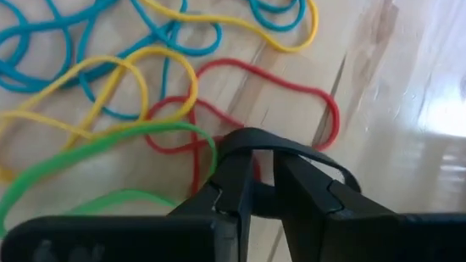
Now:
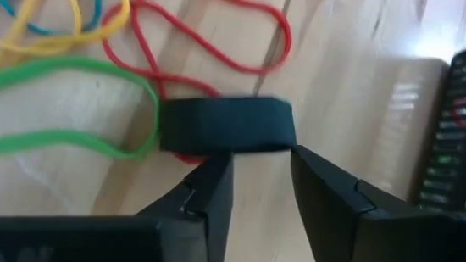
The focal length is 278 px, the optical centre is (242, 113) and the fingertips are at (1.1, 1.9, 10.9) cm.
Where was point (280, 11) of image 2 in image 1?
[329, 94]
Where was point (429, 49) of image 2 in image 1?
out of view
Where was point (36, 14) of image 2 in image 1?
[110, 99]
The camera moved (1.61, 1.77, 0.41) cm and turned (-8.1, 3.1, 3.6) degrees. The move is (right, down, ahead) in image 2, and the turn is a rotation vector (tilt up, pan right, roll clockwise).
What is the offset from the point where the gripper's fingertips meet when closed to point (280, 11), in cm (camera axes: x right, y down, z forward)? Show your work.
Same point in image 1: (329, 94)
Lens distortion: small
Without the rotation = (329, 94) rotated by (8.1, -3.1, -3.6) degrees = (312, 49)
Shift in y = 49 - 11 = 38 px
Pixels from centre = 49 - 113 = -64 px
Depth = (focal length × move down - pixels from centre × move ahead) / shift = (278 × 1.77 - (-64) × 0.41) / 38 = (492.06 - (-26.24)) / 38 = 518.3 / 38 = 13.6 cm
Right of the camera = (x - centre x) × depth / focal length = (280 - 242) × 13.6 / 278 = 1.9 cm
Down from the camera = (y - centre y) × depth / focal length = (11 - 113) × 13.6 / 278 = -5.0 cm
Offset = (right, down, depth) - fingertips = (1.9, -5.0, 13.6) - (1.1, 1.9, 10.9) = (0.8, -6.9, 2.7) cm
Between the fingers? no
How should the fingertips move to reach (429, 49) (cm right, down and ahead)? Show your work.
Same point in image 1: out of view, so can't triangulate
Depth by eye ≈ 16.9 cm
Right of the camera ≈ 11.6 cm
Down from the camera ≈ -3.9 cm
Offset = (right, down, depth) - fingertips = (11.6, -3.9, 16.9) - (1.1, 1.9, 10.9) = (10.5, -5.8, 6.0) cm
Between the fingers? no
